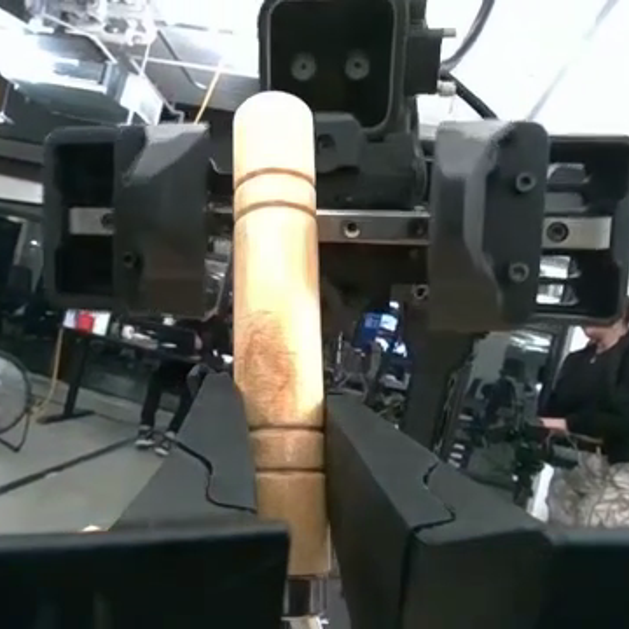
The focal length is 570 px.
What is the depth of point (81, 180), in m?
0.19
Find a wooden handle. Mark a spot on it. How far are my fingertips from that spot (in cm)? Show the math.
Where the fingertips would meet: at (316, 419), depth ≈ 11.0 cm
Wooden handle: at (278, 329), depth ≈ 9.8 cm
Ahead = object depth - fingertip depth = 9.8 - 11.0 = -1.2 cm
Right of the fingertips ≈ -0.8 cm
Down from the fingertips ≈ -1.7 cm
Distance = √(ahead² + right² + down²) = √((-1.2)² + (-0.8)² + (-1.7)²) = 2.2 cm
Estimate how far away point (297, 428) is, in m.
0.09
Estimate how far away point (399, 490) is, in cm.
6.9
